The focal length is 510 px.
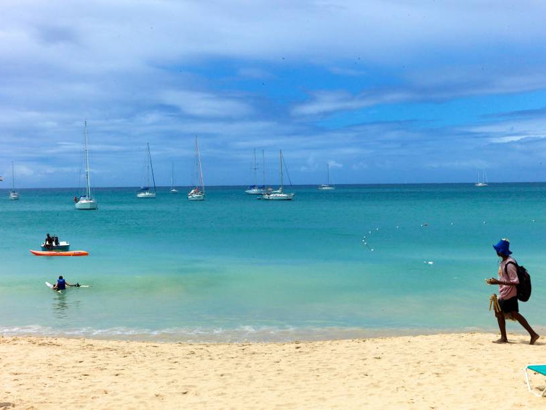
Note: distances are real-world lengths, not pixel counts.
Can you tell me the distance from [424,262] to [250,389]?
18.7 m

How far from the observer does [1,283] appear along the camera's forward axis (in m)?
20.2

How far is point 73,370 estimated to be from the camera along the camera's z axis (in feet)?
27.9

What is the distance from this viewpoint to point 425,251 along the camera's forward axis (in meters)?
29.1

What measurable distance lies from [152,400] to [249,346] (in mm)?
4082

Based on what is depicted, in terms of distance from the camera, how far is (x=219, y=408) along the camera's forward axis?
675 centimetres

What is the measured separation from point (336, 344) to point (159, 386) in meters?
4.31

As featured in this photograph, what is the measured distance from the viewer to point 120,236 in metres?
41.6

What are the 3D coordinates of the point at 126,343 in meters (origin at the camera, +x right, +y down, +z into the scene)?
(-3.18, 3.00, 11.18)

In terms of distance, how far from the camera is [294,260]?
26.0 metres

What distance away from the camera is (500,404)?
6.38 m

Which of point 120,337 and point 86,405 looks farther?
point 120,337

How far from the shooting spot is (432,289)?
707 inches

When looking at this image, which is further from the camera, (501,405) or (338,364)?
(338,364)

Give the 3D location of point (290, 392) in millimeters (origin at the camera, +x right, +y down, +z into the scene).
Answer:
(246, 2702, 7375)

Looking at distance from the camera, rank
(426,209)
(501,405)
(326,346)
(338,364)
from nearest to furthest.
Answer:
(501,405), (338,364), (326,346), (426,209)

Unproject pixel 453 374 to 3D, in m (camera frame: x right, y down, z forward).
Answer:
(2.77, 2.60, 7.82)

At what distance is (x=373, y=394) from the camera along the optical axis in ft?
23.5

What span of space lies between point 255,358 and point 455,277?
12.9 metres

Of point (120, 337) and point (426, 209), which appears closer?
point (120, 337)

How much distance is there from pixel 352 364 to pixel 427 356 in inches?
55.1

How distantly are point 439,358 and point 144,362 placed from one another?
5.23 metres

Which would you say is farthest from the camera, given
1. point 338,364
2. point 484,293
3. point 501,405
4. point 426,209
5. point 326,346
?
point 426,209
